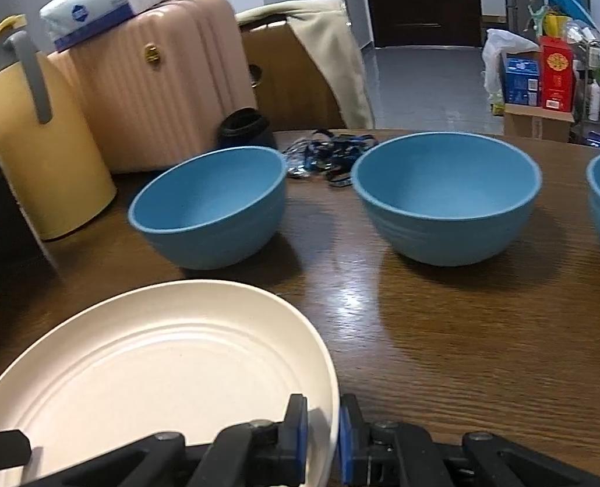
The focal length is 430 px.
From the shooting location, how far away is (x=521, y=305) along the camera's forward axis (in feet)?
0.957

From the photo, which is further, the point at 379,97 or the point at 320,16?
the point at 379,97

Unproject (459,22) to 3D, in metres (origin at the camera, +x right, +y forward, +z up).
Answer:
(1.641, 3.973, 2.418)

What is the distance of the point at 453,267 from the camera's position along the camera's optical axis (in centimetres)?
34.0

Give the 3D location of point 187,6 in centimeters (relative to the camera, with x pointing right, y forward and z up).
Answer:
(-14.4, 48.1, 30.7)

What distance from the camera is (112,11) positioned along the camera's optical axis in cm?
45.8

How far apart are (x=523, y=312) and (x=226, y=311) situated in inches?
8.52

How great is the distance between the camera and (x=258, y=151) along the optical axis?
42.6 centimetres

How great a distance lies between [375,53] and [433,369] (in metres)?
4.670

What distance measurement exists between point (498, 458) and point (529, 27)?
285.3cm

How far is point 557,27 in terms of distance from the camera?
6.048 feet

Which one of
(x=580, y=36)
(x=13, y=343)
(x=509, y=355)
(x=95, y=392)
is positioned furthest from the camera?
(x=580, y=36)

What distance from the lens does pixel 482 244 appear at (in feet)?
0.941

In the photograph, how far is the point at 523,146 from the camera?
493mm

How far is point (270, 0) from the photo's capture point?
2.525m

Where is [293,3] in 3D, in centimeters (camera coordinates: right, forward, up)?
(-1.6, 68.8, 43.0)

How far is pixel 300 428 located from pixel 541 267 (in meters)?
0.294

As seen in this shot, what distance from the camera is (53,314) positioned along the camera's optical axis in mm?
406

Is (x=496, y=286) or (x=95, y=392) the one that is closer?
(x=95, y=392)

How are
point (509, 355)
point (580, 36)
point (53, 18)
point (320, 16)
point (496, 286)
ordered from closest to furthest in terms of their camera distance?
point (509, 355) → point (496, 286) → point (53, 18) → point (320, 16) → point (580, 36)

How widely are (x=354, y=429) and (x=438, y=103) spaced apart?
3.027 meters

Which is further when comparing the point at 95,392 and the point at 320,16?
the point at 320,16

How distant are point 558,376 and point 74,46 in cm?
67.5
